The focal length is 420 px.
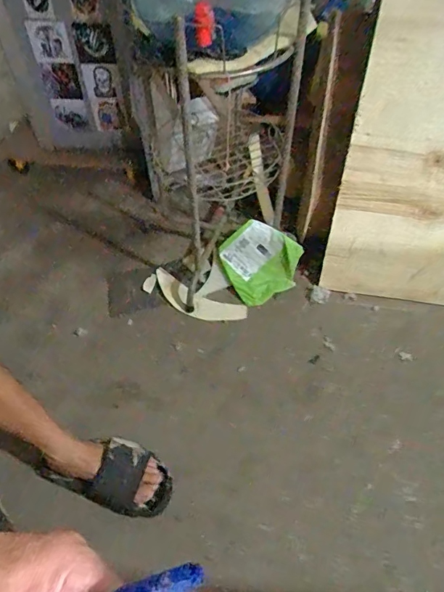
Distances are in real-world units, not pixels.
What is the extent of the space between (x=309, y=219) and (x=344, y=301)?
23.4 cm

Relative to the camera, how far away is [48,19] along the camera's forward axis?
108.6cm

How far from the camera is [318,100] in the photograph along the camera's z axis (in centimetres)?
96.6

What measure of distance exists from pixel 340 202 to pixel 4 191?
1.133 m

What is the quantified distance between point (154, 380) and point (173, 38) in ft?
2.214

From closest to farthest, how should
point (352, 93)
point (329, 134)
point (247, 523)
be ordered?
point (247, 523) < point (352, 93) < point (329, 134)

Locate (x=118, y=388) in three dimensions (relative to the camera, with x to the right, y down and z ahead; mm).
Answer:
(-234, 210, 955)

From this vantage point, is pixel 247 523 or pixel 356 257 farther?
pixel 356 257

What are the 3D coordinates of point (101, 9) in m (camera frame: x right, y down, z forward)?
(-0.301, -0.714, 1.051)

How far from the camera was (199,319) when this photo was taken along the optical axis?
1.053 meters

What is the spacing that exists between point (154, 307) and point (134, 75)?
614 millimetres

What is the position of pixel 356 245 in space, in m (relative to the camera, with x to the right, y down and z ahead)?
(0.335, -0.125, 1.049)

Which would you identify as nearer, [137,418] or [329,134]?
[137,418]

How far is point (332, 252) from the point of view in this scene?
106.8 cm

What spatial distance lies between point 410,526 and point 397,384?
11.52 inches

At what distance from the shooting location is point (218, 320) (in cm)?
105.7

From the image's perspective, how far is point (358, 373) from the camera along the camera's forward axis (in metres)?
0.969

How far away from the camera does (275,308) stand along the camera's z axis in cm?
108.4

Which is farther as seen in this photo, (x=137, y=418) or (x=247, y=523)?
(x=137, y=418)

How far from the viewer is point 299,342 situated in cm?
102.5

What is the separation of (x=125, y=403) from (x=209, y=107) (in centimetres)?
76.4

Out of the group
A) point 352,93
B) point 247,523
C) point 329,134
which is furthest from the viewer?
point 329,134

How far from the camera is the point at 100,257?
1.253m
